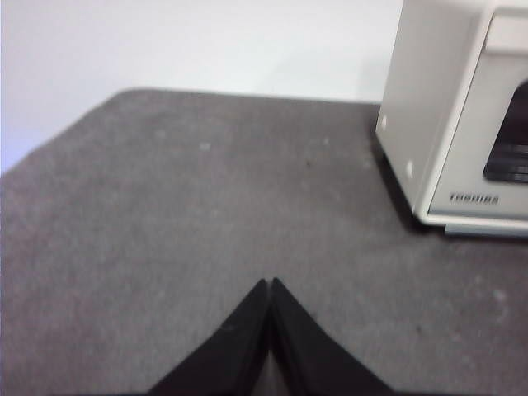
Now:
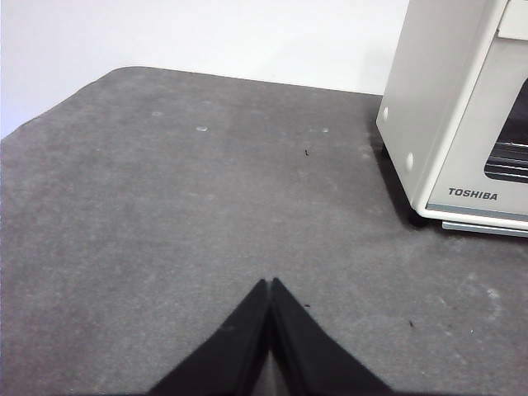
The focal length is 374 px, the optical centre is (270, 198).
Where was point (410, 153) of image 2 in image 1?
[409, 161]
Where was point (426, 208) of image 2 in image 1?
[428, 214]
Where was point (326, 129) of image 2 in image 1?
[326, 140]
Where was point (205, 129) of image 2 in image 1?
[208, 146]
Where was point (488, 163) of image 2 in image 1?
[487, 168]
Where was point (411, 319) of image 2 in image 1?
[418, 325]
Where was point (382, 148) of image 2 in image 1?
[383, 155]
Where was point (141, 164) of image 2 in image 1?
[147, 184]
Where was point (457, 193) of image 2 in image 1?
[458, 198]
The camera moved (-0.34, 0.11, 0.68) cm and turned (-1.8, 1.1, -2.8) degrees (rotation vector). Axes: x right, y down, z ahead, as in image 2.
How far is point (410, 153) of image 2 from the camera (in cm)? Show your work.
Same point in image 1: (409, 161)
Lens distortion: small
Corrected for the turn = (409, 161) rotated by (1.8, -1.1, 2.8) degrees = (403, 156)
Disparity in x = 403 - 410 = -7 px, too small to triangulate
Estimated depth ≈ 36.0 cm
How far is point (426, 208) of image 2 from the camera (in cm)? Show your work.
Same point in image 1: (428, 214)
Lens distortion: small
Corrected for the turn = (428, 214) rotated by (1.8, -1.1, 2.8) degrees = (419, 210)
Disparity in x = 419 - 426 = -7 px, too small to triangulate
Estimated depth ≈ 33.5 cm
